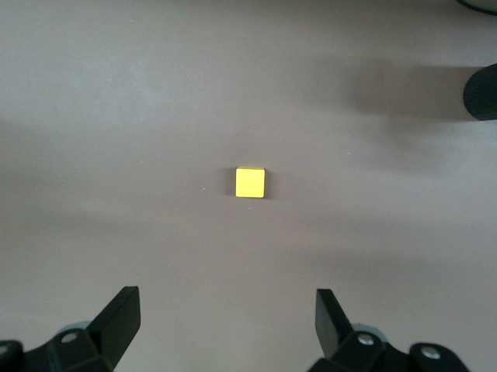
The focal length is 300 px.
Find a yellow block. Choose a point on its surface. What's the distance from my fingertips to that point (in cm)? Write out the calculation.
Where the fingertips would meet: pixel (230, 296), depth: about 16.4 cm
Yellow block: pixel (249, 177), depth: about 53.6 cm
Ahead = object depth - fingertip depth = 53.6 - 16.4 = 37.2 cm
Right of the fingertips: about 0.9 cm
Down from the fingertips: about -7.6 cm
Total distance = sqrt(ahead^2 + right^2 + down^2) = sqrt(37.2^2 + 0.9^2 + (-7.6)^2) = 38.0 cm
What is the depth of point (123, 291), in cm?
14.5
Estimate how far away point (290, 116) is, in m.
0.557
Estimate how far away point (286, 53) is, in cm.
54.0
